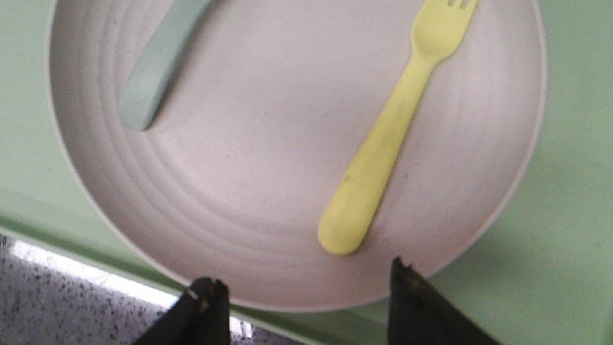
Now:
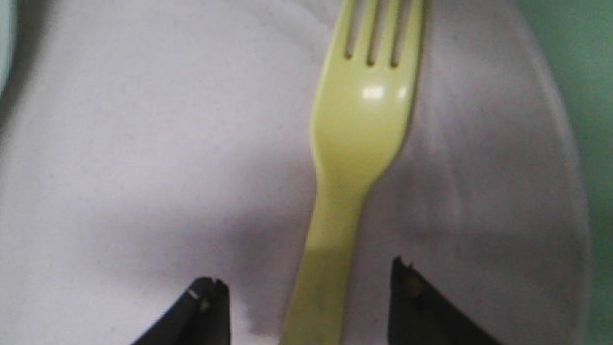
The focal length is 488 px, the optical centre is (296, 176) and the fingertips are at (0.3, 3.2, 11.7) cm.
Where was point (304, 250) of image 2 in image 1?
[389, 97]
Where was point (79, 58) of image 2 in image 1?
out of view
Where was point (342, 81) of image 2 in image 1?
[434, 9]
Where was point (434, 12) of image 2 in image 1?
out of view
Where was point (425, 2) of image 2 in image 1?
out of view
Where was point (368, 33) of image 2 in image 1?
out of view
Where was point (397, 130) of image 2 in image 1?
[457, 40]
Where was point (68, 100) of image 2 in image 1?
out of view
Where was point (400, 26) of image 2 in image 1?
out of view
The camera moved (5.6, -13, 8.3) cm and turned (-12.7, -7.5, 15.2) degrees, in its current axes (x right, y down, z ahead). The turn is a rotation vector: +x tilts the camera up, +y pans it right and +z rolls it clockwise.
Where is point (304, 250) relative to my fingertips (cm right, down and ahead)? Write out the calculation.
Match in image 1: (389, 97)
Lens distortion: small
With the camera's turn undone = (389, 97) rotated by (12.7, 7.5, -15.2) degrees = (424, -57)
Shift in y = -57 - 250 = -307 px
Pixels from centre = -57 - 176 = -233 px
Depth = (focal length × move down - pixels from centre × move ahead) / shift = (488 × (-13) - (-233) × 8.3) / (-307) = (-6344 - (-1933.9)) / (-307) = -4410.1 / (-307) = 14.4 cm
Right of the camera = (x - centre x) × depth / focal length = (304 - 296) × 14.4 / 488 = 0.2 cm
Down from the camera = (y - centre y) × depth / focal length = (250 - 176) × 14.4 / 488 = 2.2 cm
From the fingertips = (right, down, depth) - fingertips = (0.2, 2.2, 14.4) - (0.3, 3.2, 11.7) = (-0.1, -1.0, 2.7) cm
Between the fingers? no
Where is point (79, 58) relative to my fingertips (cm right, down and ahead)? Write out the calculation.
Match in image 1: out of view, so can't triangulate
Depth by eye ≈ 14.2 cm
Right of the camera = (x - centre x) × depth / focal length = (79 - 296) × 14.2 / 488 = -6.3 cm
Down from the camera = (y - centre y) × depth / focal length = (58 - 176) × 14.2 / 488 = -3.4 cm
From the fingertips = (right, down, depth) - fingertips = (-6.3, -3.4, 14.2) - (0.3, 3.2, 11.7) = (-6.6, -6.6, 2.5) cm
Between the fingers? no
